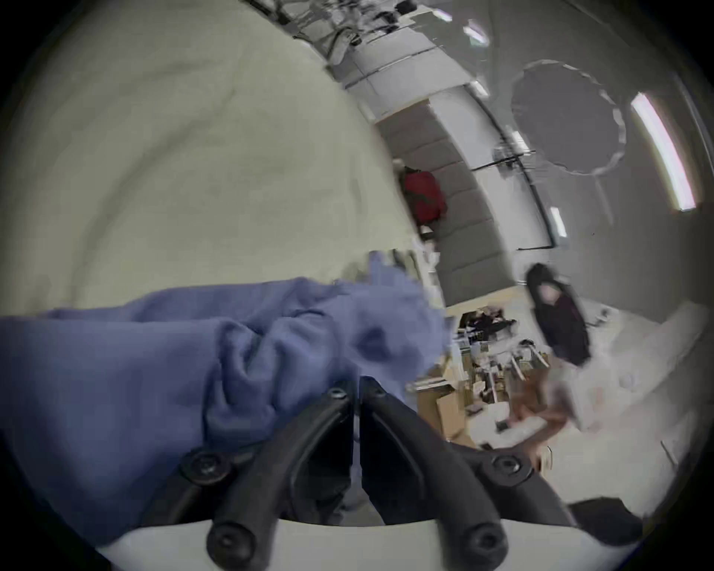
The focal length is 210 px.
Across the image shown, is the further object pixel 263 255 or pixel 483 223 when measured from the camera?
pixel 483 223

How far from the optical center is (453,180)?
0.858m

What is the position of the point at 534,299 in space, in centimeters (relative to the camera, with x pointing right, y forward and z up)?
(18.6, 17.2, -1.4)

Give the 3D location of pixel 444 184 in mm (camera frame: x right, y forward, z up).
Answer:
(416, 876, 485)

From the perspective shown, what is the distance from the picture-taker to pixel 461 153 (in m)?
0.836

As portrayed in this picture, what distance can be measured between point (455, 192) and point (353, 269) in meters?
0.869

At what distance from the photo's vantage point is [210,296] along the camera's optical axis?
0.302 ft

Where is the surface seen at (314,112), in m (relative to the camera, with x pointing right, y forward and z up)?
(-0.076, 0.286, 0.307)

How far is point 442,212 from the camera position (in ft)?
2.705

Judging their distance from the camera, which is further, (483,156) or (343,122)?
(483,156)

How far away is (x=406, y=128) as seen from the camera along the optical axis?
94.1 cm

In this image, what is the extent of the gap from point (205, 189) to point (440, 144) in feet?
3.741

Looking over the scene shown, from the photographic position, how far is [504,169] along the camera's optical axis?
16.603 ft

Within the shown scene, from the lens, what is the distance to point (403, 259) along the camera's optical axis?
1.564ft

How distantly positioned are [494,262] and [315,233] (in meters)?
0.883

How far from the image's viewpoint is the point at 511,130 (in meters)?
4.094

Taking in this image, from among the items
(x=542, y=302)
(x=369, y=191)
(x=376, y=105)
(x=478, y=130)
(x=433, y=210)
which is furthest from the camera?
(x=478, y=130)

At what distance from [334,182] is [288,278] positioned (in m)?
0.183

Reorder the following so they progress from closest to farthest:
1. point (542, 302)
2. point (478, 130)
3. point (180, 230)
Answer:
1. point (180, 230)
2. point (542, 302)
3. point (478, 130)

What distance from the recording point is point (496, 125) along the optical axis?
4494 millimetres

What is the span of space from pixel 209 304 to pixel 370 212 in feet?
1.093

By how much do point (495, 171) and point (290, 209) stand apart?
7.712m

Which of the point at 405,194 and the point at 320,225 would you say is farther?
the point at 405,194
